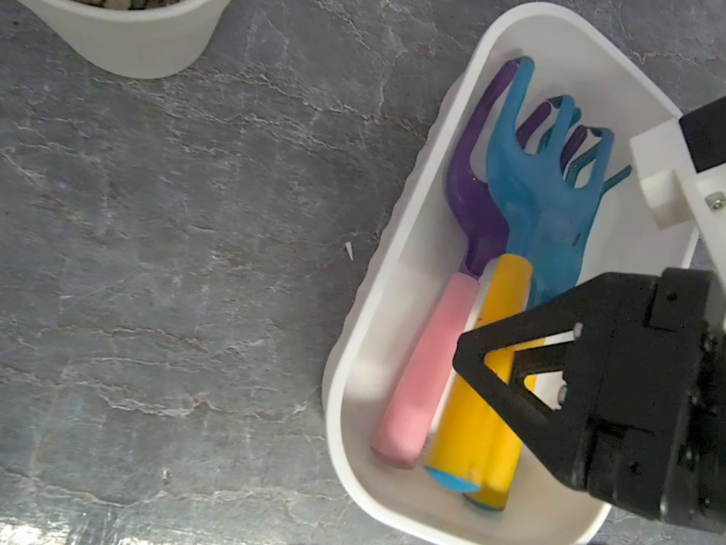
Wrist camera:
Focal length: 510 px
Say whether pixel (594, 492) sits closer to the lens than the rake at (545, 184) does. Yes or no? Yes
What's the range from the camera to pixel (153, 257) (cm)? It's about 25.1 centimeters away.
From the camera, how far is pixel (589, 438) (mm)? The depth is 137 millimeters.
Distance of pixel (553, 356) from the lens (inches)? 7.2 inches.
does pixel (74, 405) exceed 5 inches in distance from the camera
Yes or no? Yes
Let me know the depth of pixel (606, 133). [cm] Roughly 28.3 centimeters.
